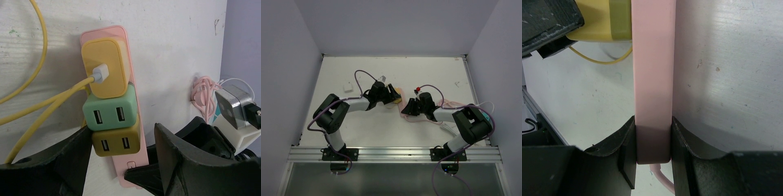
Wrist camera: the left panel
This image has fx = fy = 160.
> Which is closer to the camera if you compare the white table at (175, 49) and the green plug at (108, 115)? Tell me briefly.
The green plug, by the look of it.
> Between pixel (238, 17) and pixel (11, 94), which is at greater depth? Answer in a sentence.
My answer is pixel (238, 17).
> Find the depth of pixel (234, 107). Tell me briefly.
Maybe 17.1 cm.
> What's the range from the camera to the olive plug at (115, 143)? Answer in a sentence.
The olive plug at (115, 143) sits about 13.2 cm away.
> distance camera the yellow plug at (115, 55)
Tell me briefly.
Approximately 11.2 cm.
